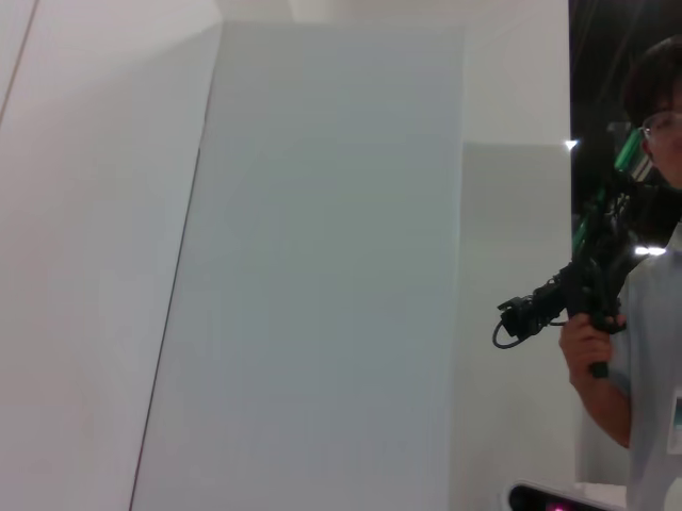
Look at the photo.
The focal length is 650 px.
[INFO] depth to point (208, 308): 86.7 cm
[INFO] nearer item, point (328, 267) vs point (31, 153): point (31, 153)
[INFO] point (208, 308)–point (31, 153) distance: 33.3 cm
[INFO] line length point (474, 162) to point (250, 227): 126.5 cm
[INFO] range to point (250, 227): 90.1 cm
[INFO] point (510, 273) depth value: 189.2 cm
